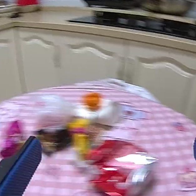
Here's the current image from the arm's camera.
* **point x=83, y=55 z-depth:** 1008mm
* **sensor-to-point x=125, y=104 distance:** 466mm
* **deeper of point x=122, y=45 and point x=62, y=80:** point x=62, y=80
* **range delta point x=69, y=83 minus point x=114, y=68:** 207mm
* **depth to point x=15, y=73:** 1312mm
